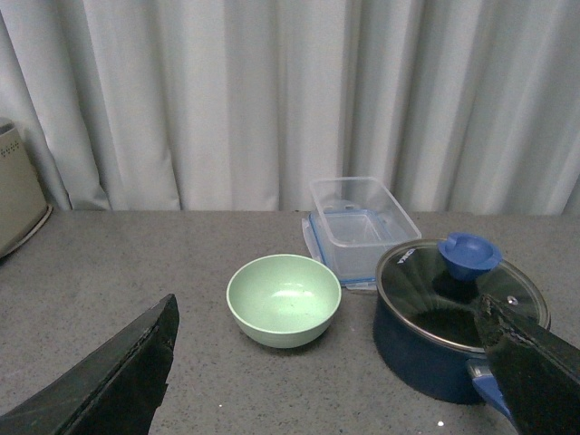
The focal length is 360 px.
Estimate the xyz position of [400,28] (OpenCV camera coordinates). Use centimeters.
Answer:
(17.1, -30.2, 55.9)

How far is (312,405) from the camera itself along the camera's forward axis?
1.205 feet

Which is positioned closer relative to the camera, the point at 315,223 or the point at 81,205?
the point at 315,223

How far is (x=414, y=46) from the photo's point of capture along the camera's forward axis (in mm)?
583

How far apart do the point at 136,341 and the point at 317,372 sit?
35.9 cm

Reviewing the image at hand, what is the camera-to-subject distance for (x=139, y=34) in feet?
1.776

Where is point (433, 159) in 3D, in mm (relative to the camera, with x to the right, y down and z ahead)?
(271, -117, 681)

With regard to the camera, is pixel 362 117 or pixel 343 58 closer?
pixel 343 58

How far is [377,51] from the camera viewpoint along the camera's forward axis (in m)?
0.594

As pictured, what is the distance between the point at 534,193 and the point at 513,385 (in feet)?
2.561

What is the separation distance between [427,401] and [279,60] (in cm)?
52.7

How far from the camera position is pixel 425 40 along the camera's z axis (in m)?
0.598

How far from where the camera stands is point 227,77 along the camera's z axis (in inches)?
22.57

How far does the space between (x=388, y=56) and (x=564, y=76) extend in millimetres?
304

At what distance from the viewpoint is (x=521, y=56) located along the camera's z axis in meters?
0.584

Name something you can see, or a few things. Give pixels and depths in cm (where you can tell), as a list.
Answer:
- glass lid (458, 317)
- green bowl (283, 300): 48.5 cm

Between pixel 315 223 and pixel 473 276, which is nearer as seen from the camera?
pixel 473 276

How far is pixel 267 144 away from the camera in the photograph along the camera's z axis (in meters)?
0.652
